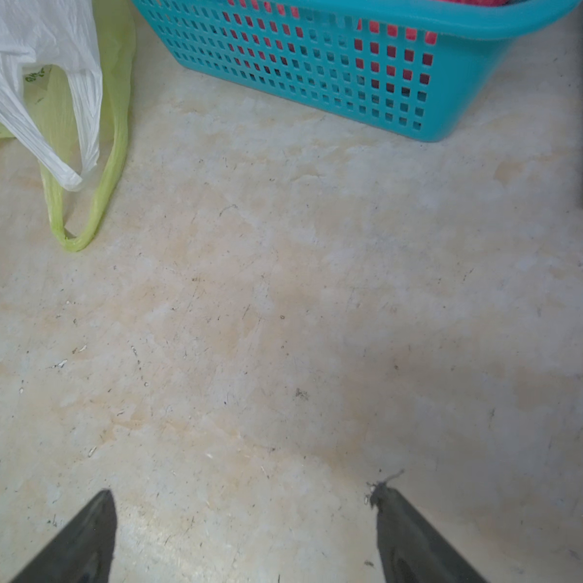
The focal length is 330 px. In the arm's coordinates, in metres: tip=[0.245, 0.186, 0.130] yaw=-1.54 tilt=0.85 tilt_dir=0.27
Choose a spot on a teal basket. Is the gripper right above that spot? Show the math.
Teal basket: pixel (392, 63)
Going straight down, the gripper lands at: (299, 464)
Gap right in the image ~ 0.071 m
Gap up in the image ~ 0.207 m
Image right, in the arm's axes = (cos(yaw), sin(yaw)) = (cos(-1.54), sin(-1.54)) = (0.031, -1.000)
Image up, in the arm's axes = (-sin(yaw), cos(yaw)) = (1.000, 0.031)
Move = gap right * image right + gap up * image up = 0.071 * (0.031, -1.000) + 0.207 * (1.000, 0.031) = (0.209, -0.065) m
Target = tip + move = (0.245, 0.186) + (0.209, -0.065) = (0.454, 0.121) m
Distance to move = sqrt(0.209**2 + (-0.065)**2) = 0.219 m
Lined up (within 0.02 m)? 0.219 >= 0.02, so no
